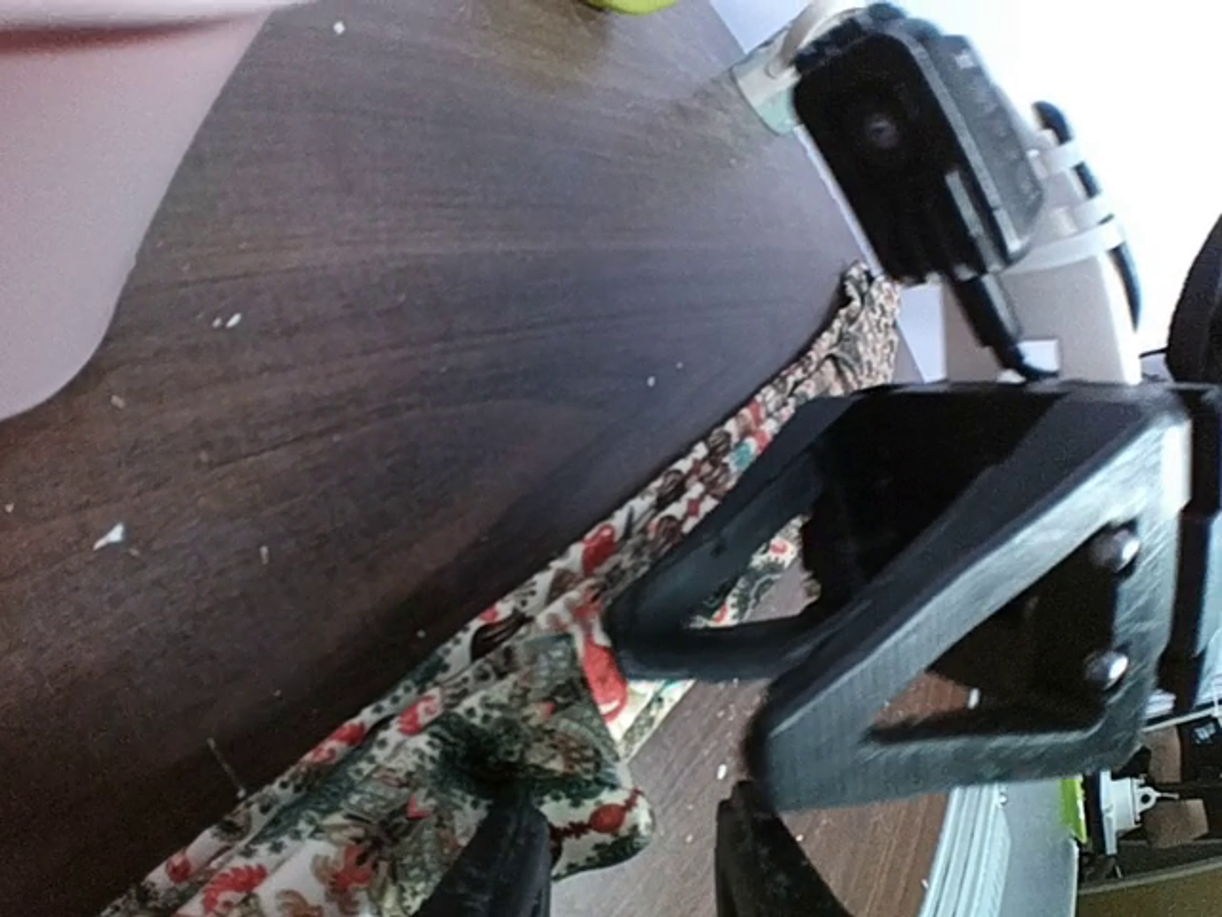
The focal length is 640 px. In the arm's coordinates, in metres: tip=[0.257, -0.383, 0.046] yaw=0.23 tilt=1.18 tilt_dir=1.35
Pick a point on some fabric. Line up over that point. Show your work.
Fabric: pixel (524, 702)
Going straight down, the gripper lands at: (634, 811)
Error right in the image ≈ -0.013 m
Error up in the image ≈ 0.018 m
Image right, in the arm's axes = (cos(yaw), sin(yaw)) = (cos(0.23), sin(0.23)) = (0.974, 0.228)
Image up, in the arm's axes = (-sin(yaw), cos(yaw)) = (-0.228, 0.974)
Move = error right × image right + error up × image up = -0.013 × (0.974, 0.228) + 0.018 × (-0.228, 0.974) = (-0.017, 0.015) m
Target = tip + move = (0.257, -0.383) + (-0.017, 0.015) = (0.240, -0.368) m
Length of the move = √((-0.017)² + 0.015²) = 0.023 m
Lined up already (within 0.02 m)? 0.023 ≥ 0.02, so no
